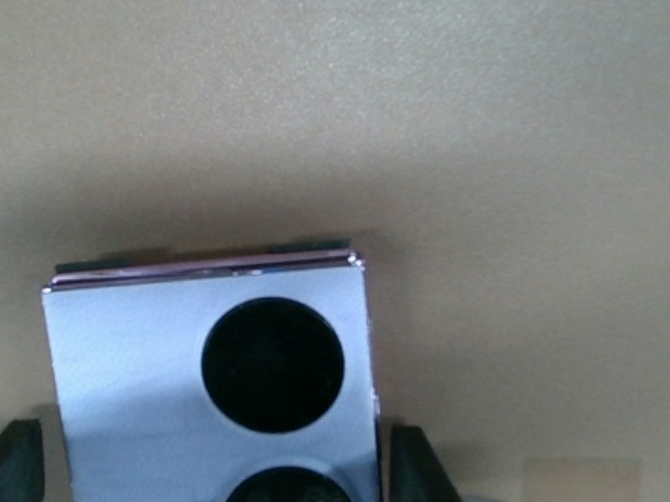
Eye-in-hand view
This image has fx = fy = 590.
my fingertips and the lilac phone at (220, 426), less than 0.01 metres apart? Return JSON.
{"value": false}

